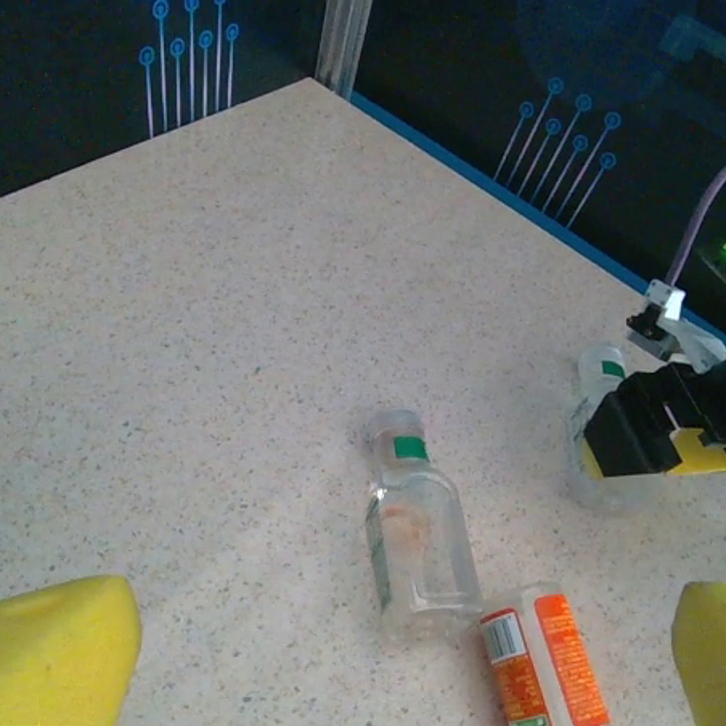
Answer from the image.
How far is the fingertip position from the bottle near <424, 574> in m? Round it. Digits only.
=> 0.30
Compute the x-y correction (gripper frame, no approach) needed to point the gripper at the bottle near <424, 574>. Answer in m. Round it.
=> right by 0.01, then down by 0.20
